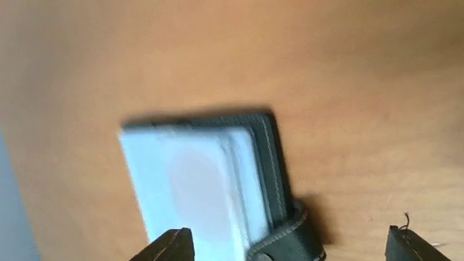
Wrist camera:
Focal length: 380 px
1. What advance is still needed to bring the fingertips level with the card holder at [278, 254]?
49mm
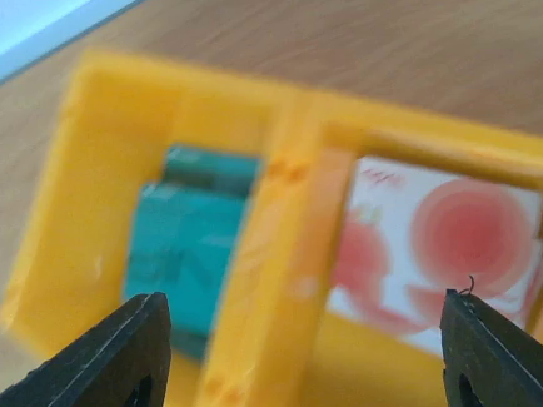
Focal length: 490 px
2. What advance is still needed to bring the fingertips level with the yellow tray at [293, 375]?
94mm
